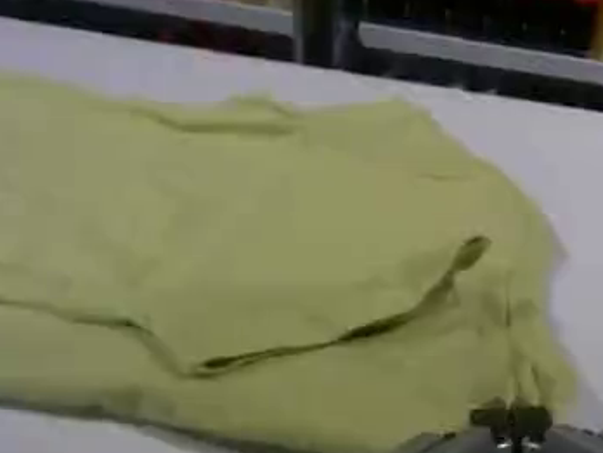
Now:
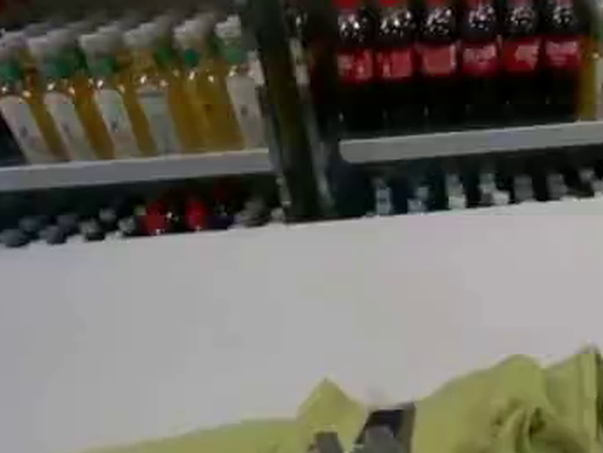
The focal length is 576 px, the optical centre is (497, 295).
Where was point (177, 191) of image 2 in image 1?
[193, 33]
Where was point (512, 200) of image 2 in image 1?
hidden
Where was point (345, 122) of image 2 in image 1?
[368, 5]
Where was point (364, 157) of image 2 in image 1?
[381, 43]
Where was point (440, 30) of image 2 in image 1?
out of view
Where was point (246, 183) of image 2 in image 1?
[263, 39]
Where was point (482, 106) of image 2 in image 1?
[500, 22]
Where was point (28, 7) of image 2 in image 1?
out of view
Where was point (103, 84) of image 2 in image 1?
out of view
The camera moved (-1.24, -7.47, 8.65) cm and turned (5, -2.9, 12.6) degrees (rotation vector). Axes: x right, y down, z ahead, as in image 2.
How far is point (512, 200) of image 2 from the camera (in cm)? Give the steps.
In image 1: hidden, so can't triangulate
Depth ≈ 114.5 cm
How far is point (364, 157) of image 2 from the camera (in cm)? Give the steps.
In image 1: (381, 43)
Lens distortion: small
With the camera's turn undone = (381, 43) rotated by (-5, 2.9, -12.6) degrees = (370, 129)
Shift in y = 129 − 157 = -28 px
Pixels from centre = 129 − 295 = -166 px
Depth = (focal length × move down − pixels from centre × move ahead) / shift = (576 × (-7.47) − (-166) × 8.65) / (-28) = (-4302.72 − (-1435.9)) / (-28) = -2866.82 / (-28) = 102.4 cm
